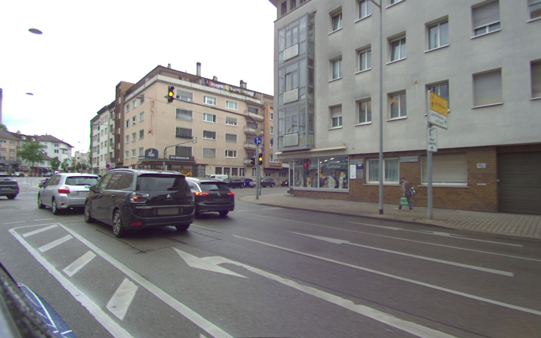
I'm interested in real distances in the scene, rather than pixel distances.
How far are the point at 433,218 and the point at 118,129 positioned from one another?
5773cm

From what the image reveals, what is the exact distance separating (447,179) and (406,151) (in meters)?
2.25

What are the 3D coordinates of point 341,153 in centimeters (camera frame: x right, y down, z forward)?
(452, -82, 1687)

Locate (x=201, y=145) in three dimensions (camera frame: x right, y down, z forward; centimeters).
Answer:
(-1053, -353, 4531)

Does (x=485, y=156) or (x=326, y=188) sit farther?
(x=326, y=188)

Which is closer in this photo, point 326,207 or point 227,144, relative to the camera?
point 326,207

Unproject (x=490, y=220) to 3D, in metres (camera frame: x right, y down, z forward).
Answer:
(7.99, 1.82, 10.00)

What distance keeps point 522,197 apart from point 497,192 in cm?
81

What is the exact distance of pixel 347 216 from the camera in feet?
39.0

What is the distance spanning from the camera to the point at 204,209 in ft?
30.3

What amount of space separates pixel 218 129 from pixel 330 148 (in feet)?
109

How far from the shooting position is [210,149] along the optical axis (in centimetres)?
4645

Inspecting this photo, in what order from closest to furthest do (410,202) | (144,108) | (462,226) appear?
1. (462,226)
2. (410,202)
3. (144,108)

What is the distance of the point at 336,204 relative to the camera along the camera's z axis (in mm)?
15399

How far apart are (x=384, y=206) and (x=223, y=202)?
8502mm

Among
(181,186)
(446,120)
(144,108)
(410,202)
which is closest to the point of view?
(181,186)

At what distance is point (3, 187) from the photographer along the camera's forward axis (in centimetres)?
1557

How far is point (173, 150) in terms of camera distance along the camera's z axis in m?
42.3

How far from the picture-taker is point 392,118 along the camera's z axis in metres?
15.0

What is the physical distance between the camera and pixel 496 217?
10522mm

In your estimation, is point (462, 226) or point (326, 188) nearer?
point (462, 226)

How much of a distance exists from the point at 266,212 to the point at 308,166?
25.1 feet

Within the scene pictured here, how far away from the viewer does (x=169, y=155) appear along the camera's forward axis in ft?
137
